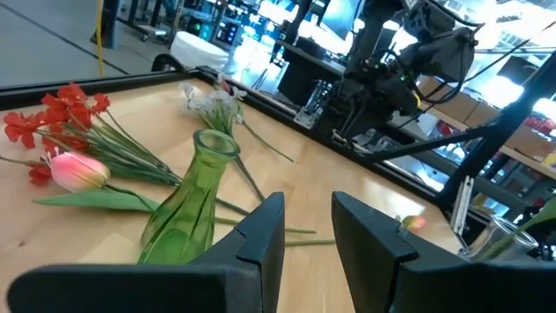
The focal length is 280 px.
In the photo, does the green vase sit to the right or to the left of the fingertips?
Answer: left
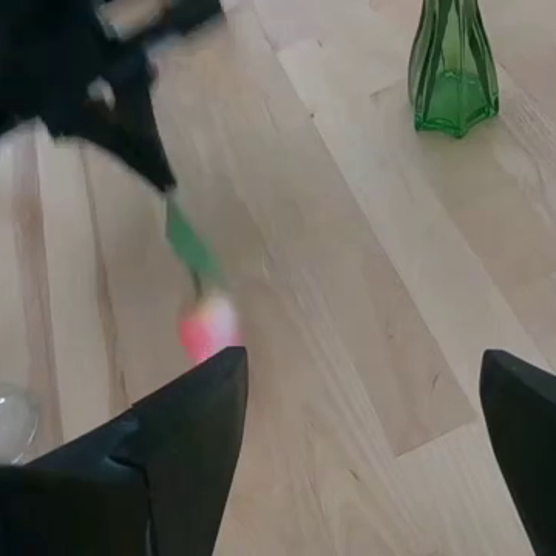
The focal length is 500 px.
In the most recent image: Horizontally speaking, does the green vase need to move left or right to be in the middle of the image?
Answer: left
